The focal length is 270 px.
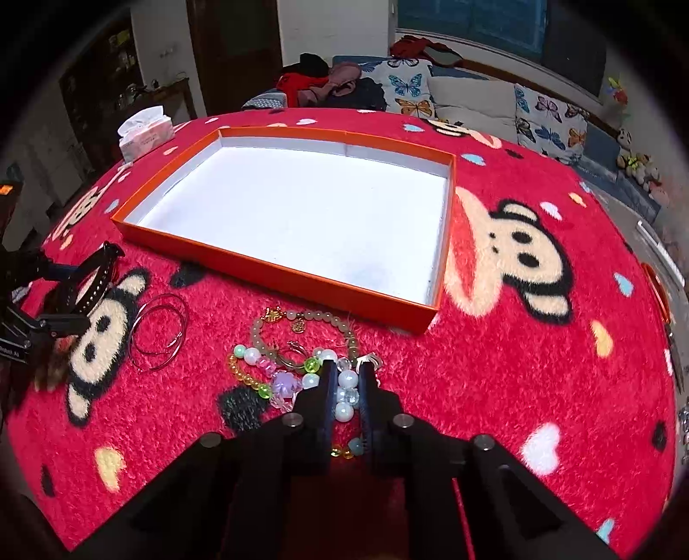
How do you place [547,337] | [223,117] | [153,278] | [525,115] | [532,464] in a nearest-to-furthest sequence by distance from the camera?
[532,464] < [547,337] < [153,278] < [223,117] < [525,115]

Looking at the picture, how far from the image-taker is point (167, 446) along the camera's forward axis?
0.105m

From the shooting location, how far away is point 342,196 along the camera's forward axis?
0.222 metres

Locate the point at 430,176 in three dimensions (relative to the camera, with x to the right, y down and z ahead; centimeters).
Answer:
(8.9, -12.6, 24.5)

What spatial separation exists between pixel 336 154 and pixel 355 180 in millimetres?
60

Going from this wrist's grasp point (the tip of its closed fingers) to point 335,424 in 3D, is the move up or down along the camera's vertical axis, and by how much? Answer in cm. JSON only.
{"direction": "down", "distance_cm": 2.7}

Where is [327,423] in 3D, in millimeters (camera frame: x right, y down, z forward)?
(-6, 43, 83)

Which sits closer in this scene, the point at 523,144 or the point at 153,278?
the point at 153,278

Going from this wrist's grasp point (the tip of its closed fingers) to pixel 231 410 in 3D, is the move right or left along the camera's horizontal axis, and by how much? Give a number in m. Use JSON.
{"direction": "left", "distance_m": 0.062}

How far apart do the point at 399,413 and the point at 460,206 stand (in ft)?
0.667

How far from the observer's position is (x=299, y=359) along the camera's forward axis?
0.142m

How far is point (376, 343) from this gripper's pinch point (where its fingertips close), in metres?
0.027

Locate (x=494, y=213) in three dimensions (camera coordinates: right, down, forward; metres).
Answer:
(0.141, -0.080, 0.212)

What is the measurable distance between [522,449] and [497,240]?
16.3 cm

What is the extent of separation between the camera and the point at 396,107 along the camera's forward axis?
1231 millimetres

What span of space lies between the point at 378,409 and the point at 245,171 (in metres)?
0.273

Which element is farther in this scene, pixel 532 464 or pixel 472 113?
pixel 472 113

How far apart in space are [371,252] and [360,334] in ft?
0.206

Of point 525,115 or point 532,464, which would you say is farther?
point 525,115

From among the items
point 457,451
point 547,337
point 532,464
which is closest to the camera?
point 457,451

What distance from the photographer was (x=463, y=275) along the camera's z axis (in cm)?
17.4

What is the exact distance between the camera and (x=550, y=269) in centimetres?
17.1

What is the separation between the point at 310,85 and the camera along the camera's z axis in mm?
1108

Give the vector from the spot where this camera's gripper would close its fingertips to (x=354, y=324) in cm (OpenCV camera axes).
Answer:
(0.4, -2.1, 2.5)

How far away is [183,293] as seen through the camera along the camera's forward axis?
16.8cm

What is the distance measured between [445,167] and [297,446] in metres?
0.270

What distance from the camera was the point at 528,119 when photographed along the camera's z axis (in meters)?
1.061
